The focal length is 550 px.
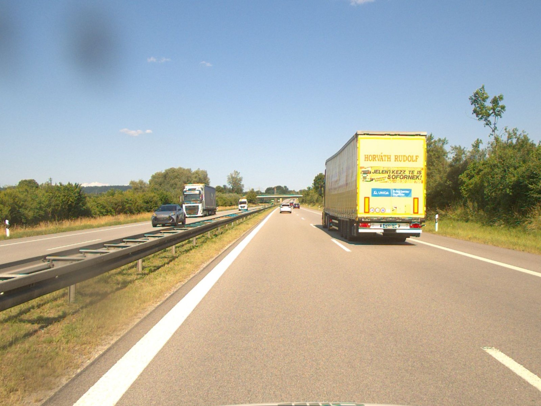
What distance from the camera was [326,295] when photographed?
9.19 meters

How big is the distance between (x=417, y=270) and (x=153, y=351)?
8.08m

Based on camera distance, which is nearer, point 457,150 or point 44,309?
point 44,309

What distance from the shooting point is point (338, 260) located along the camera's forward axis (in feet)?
48.5

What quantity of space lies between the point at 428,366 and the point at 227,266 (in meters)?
8.63

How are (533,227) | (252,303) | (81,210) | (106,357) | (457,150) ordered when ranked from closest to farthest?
(106,357), (252,303), (533,227), (457,150), (81,210)

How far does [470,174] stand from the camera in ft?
120

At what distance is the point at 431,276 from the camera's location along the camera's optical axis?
459 inches

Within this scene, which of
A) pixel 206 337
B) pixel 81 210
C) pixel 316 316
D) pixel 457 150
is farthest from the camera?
pixel 81 210

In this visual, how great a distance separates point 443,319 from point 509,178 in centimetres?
2301

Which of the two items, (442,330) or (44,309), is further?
(44,309)

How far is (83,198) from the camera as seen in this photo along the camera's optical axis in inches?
2666

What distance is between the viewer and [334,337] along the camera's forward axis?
6288 millimetres

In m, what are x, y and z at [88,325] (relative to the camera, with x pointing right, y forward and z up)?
(-2.19, 6.69, -1.41)

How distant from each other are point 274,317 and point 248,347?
1556mm

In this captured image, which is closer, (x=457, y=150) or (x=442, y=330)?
(x=442, y=330)

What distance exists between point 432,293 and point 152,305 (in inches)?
184

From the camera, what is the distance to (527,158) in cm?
2902

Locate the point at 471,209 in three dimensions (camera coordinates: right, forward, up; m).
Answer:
(12.80, 34.28, -0.42)

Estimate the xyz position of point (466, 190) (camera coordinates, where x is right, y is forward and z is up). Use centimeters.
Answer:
(1330, 3656, 81)

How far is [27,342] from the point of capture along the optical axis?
5.98m

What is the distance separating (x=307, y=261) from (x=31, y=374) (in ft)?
33.2

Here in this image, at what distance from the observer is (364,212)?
18530 mm
